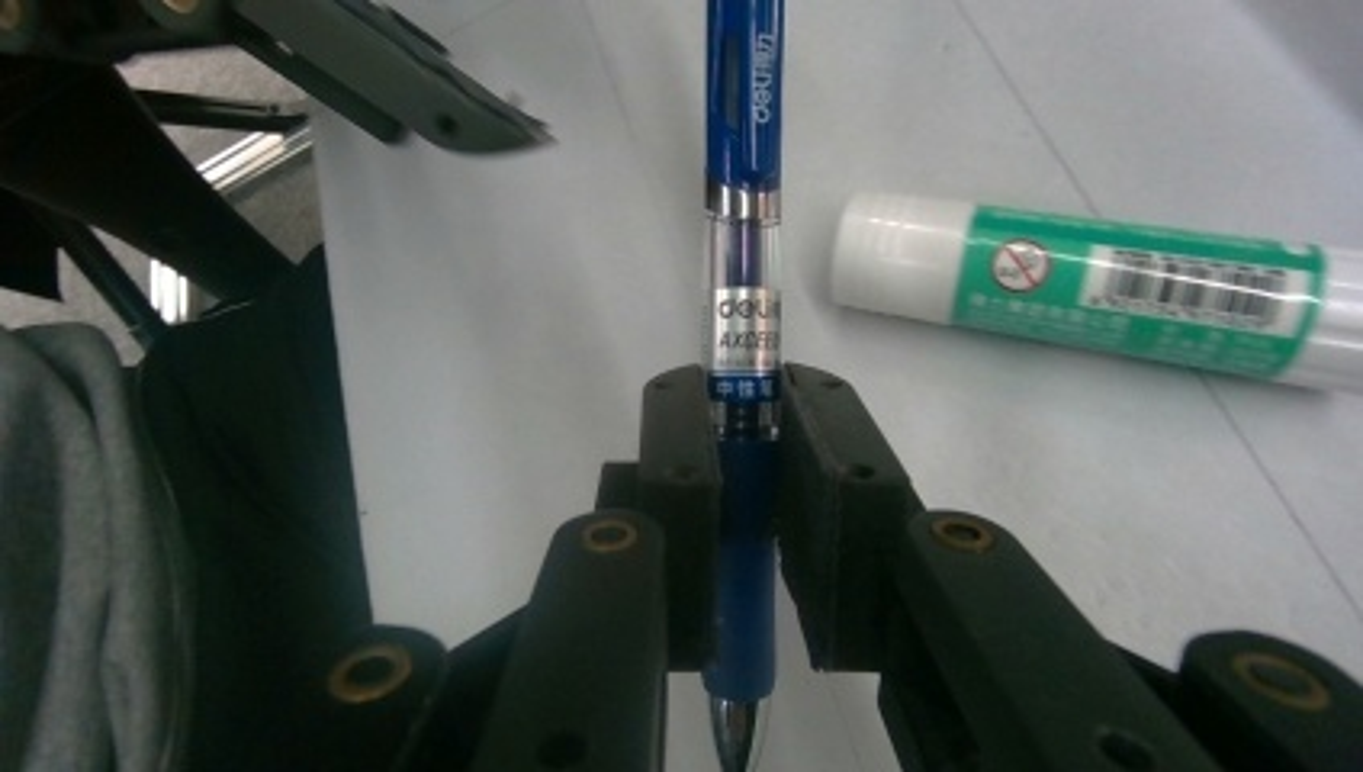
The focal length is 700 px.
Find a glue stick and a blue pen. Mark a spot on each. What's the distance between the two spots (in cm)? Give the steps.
Glue stick: at (1229, 303), depth ≈ 12.0 cm
Blue pen: at (750, 82), depth ≈ 8.5 cm
Offset across the image ≈ 8.9 cm
Depth offset = 12.0 - 8.5 = 3.5 cm
Straight-line distance = sqrt(offset across the image^2 + depth offset^2) = sqrt(8.9^2 + 3.5^2) = 9.6 cm
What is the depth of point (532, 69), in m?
0.218
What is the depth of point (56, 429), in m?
0.295
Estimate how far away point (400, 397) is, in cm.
20.0
